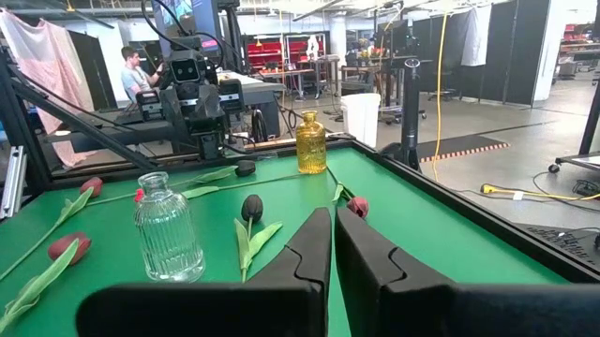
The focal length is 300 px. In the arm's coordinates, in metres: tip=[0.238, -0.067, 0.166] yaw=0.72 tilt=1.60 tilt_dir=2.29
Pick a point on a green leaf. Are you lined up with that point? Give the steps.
Green leaf: at (28, 296)
Going straight down, the gripper lands: below the picture
Error right in the picture ≈ -0.316 m
Error up in the picture ≈ 0.161 m
Picture right, in the arm's axes = (cos(yaw), sin(yaw)) = (cos(0.72), sin(0.72)) = (0.752, 0.659)
Picture up, in the arm's axes = (-sin(yaw), cos(yaw)) = (-0.659, 0.752)
Move = error right * picture right + error up * picture up = -0.316 * (0.752, 0.659) + 0.161 * (-0.659, 0.752) = (-0.344, -0.087) m
Target = tip + move = (0.238, -0.067) + (-0.344, -0.087) = (-0.106, -0.154) m
Length of the move = sqrt((-0.344)^2 + (-0.087)^2) = 0.355 m
Lined up (within 0.02 m)? 0.355 >= 0.02, so no
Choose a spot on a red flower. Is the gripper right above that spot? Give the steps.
Red flower: at (357, 200)
Going straight down, the gripper lands: below the picture
Error right in the picture ≈ 0.056 m
Error up in the picture ≈ 0.299 m
Picture right, in the arm's axes = (cos(yaw), sin(yaw)) = (cos(0.72), sin(0.72)) = (0.752, 0.659)
Picture up, in the arm's axes = (-sin(yaw), cos(yaw)) = (-0.659, 0.752)
Move = error right * picture right + error up * picture up = 0.056 * (0.752, 0.659) + 0.299 * (-0.659, 0.752) = (-0.155, 0.262) m
Target = tip + move = (0.238, -0.067) + (-0.155, 0.262) = (0.083, 0.195) m
Length of the move = sqrt((-0.155)^2 + 0.262^2) = 0.304 m
Lined up (within 0.02 m)? 0.304 >= 0.02, so no
